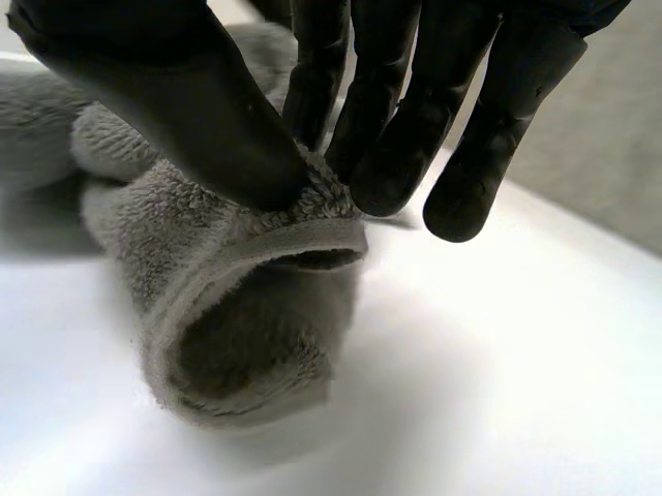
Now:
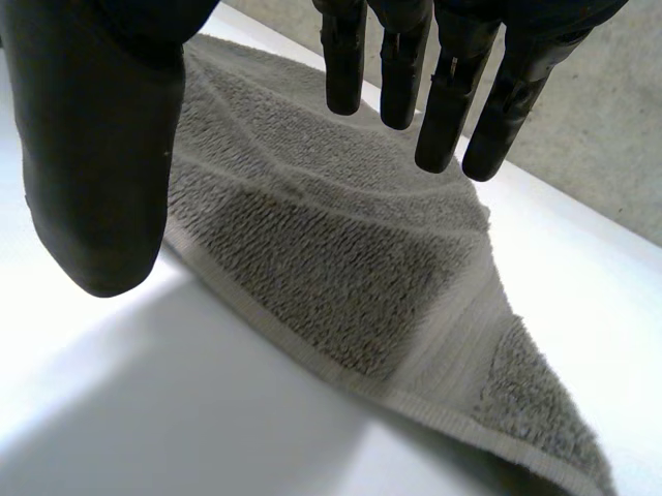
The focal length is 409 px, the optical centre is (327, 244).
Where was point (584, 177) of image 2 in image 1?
out of view
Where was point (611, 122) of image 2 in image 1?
out of view
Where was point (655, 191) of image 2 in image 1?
out of view
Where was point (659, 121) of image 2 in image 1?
out of view
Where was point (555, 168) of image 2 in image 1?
out of view
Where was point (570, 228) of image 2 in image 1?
out of view
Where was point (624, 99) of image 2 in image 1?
out of view
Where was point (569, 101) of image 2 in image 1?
out of view
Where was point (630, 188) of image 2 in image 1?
out of view
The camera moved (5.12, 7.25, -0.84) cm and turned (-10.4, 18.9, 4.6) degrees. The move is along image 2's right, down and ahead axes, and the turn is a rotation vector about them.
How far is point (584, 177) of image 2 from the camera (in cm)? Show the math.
Match in image 1: out of view, so can't triangulate
Estimated depth ≈ 59.5 cm
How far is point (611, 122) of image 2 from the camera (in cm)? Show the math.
Match in image 1: out of view, so can't triangulate
Estimated depth ≈ 55.8 cm
